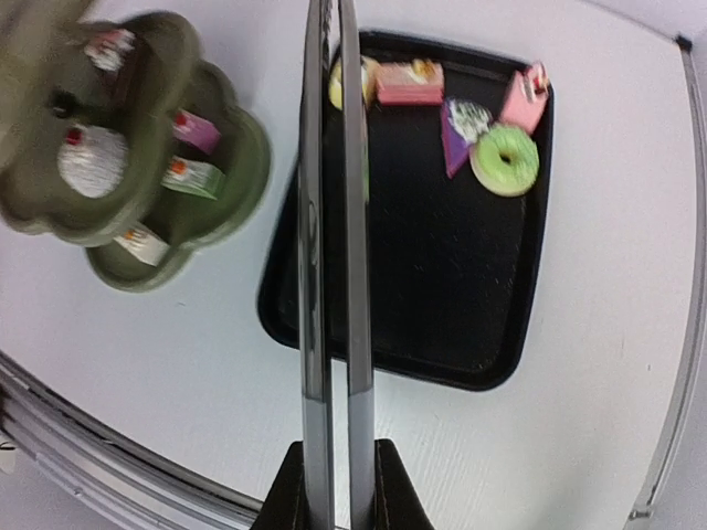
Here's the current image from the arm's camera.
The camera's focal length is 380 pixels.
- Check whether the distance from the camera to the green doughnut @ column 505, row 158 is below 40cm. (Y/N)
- Y
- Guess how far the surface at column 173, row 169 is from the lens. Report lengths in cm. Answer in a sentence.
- The estimated depth of the surface at column 173, row 169 from the camera is 34.4cm.
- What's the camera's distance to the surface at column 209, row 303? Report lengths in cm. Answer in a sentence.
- The surface at column 209, row 303 lies at roughly 36.4cm from the camera.
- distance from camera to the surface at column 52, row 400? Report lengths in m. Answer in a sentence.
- Along the camera's viewing axis, the surface at column 52, row 400 is 0.371m out.
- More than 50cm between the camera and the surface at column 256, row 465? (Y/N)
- N
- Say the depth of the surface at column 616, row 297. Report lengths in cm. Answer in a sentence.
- Looking through the camera, the surface at column 616, row 297 is about 32.0cm away.
